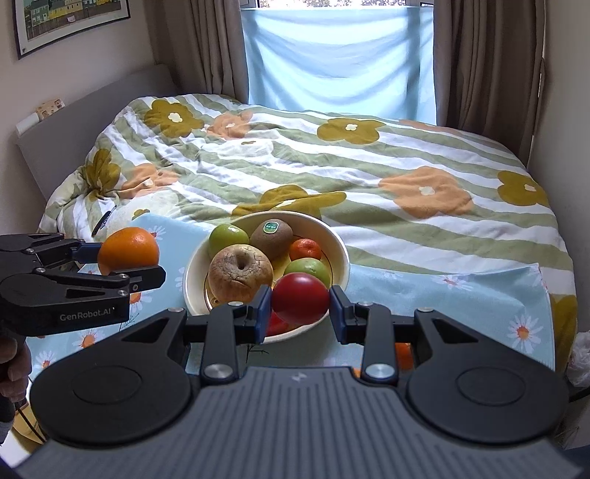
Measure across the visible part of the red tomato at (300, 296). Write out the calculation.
Physical size ≈ 2.7 cm
Edge pixels: (300, 272), (300, 324)
Size in pixels = 324 − 272 = 52 px
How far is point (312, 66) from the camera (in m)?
1.385
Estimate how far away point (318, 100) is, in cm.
149.8
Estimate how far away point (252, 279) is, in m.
0.273
